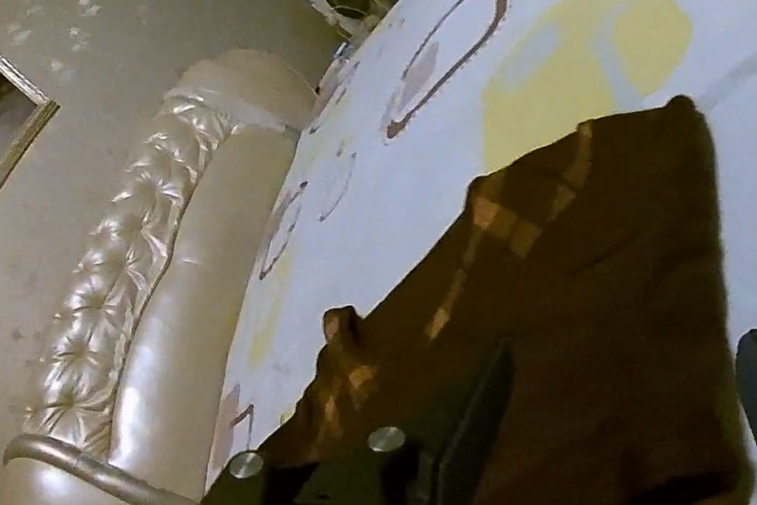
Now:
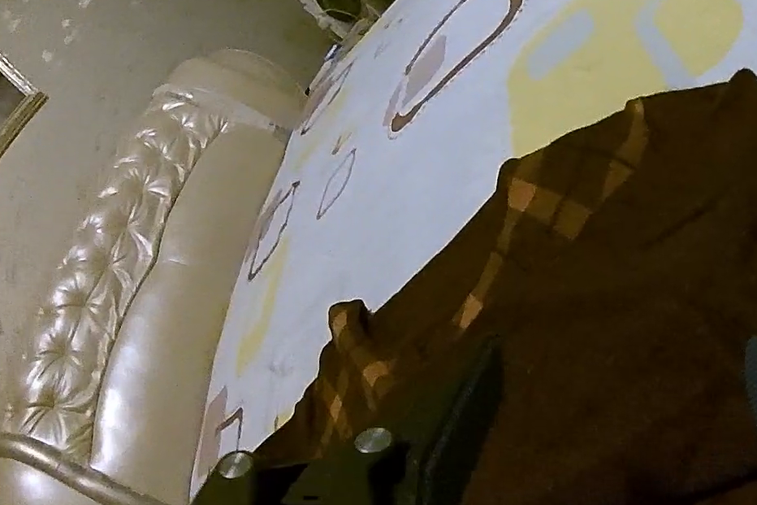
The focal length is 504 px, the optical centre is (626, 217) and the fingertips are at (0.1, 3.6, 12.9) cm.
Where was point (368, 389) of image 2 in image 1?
[353, 393]
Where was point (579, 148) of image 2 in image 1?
[534, 169]
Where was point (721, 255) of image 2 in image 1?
[637, 287]
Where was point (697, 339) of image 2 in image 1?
[604, 369]
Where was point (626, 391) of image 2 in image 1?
[550, 411]
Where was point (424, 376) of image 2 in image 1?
[397, 383]
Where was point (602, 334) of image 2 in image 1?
[537, 354]
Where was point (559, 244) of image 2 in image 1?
[512, 263]
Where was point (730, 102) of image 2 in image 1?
[661, 130]
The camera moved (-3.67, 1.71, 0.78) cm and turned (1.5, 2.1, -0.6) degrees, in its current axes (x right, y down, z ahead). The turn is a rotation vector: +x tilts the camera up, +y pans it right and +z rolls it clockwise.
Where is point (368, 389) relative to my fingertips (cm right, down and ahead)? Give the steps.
Same point in image 1: (353, 393)
Lens distortion: too large to triangulate
Depth by eye ≈ 28.2 cm
Right of the camera ≈ -16.8 cm
Down from the camera ≈ 11.2 cm
From the fingertips = (right, down, depth) − fingertips = (-16.8, 11.2, 28.2) − (0.1, 3.6, 12.9) = (-16.9, 7.6, 15.3) cm
Between the fingers? no
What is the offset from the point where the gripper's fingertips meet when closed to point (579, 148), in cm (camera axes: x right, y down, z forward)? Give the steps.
Same point in image 1: (534, 169)
Lens distortion: small
Without the rotation = (534, 169) rotated by (-1.5, -2.1, 0.6) degrees = (515, 181)
Disparity in x = 515 − 579 = -64 px
Pixels from centre = 515 − 626 = -111 px
Depth = (focal length × move right − pixels from centre × move ahead) ÷ disparity = (504 × (-3.67) − (-111) × 0.78) ÷ (-64) = (-1849.68 − (-86.58)) ÷ (-64) = -1763.1 ÷ (-64) = 27.5 cm
Right of the camera = (x − centre x) × depth ÷ focal length = (579 − 626) × 27.5 ÷ 504 = -2.6 cm
Down from the camera = (y − centre y) × depth ÷ focal length = (148 − 217) × 27.5 ÷ 504 = -3.8 cm
From the fingertips = (right, down, depth) − fingertips = (-2.6, -3.8, 27.5) − (0.1, 3.6, 12.9) = (-2.7, -7.4, 14.6) cm
Between the fingers? no
